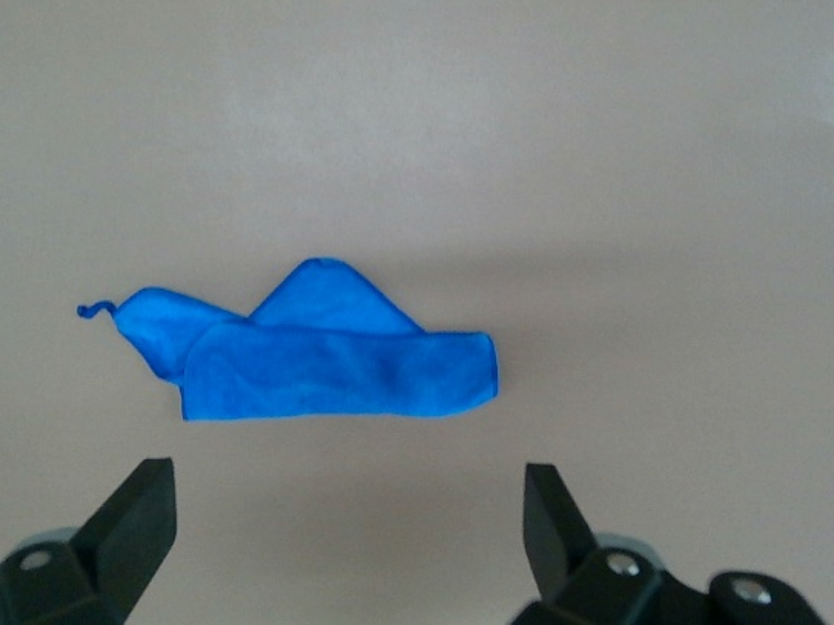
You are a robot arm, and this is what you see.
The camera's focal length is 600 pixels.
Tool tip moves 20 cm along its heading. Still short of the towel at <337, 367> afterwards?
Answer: yes
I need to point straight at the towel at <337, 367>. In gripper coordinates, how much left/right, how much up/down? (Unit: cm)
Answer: It's 3.8 cm left and 8.3 cm down in the gripper's frame.
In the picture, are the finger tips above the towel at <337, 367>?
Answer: No.
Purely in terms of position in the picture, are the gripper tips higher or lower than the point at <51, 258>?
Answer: The gripper tips are lower in the picture.
